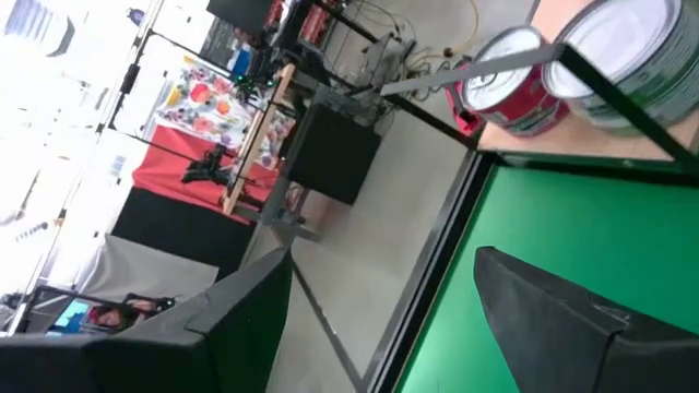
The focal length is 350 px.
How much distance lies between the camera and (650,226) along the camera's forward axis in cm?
26.6

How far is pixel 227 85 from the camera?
4.285m

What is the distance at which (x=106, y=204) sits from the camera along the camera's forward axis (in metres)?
4.111

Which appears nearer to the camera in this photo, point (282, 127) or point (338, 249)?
point (338, 249)

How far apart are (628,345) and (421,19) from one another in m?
3.376

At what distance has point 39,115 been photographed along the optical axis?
150.38 inches

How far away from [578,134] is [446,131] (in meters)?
0.129

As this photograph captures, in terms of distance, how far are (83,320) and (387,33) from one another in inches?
142.53

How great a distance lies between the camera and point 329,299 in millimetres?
2573

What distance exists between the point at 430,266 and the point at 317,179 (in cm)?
221.8

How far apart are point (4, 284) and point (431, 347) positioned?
498.5cm

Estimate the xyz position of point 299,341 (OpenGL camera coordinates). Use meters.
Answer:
(-0.403, -1.080, -2.691)

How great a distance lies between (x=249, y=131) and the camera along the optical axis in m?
2.899

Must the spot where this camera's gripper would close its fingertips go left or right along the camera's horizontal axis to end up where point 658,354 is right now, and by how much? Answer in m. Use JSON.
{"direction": "right", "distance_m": 0.033}

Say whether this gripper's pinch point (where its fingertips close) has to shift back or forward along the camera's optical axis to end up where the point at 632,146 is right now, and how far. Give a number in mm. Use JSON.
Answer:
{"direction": "forward", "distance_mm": 144}

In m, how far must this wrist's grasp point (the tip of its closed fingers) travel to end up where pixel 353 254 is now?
2.431

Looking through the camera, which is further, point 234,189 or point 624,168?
point 234,189

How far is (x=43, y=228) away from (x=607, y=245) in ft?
16.557

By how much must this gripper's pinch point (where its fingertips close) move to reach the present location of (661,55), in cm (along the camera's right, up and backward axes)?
(16.8, 10.3, -9.3)

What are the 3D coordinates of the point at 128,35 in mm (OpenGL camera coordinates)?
(-2663, 1950, -4152)

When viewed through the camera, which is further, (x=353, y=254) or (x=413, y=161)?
(x=353, y=254)

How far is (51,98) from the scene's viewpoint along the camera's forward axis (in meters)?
3.872

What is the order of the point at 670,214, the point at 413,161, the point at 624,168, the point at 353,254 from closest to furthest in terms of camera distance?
the point at 670,214
the point at 624,168
the point at 413,161
the point at 353,254

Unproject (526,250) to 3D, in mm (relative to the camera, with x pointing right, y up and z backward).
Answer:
(173, -50, -349)

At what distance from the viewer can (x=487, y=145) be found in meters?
0.389

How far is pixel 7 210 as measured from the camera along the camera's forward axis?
3.688 meters

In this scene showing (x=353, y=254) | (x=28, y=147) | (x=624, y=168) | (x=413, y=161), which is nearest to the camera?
(x=624, y=168)
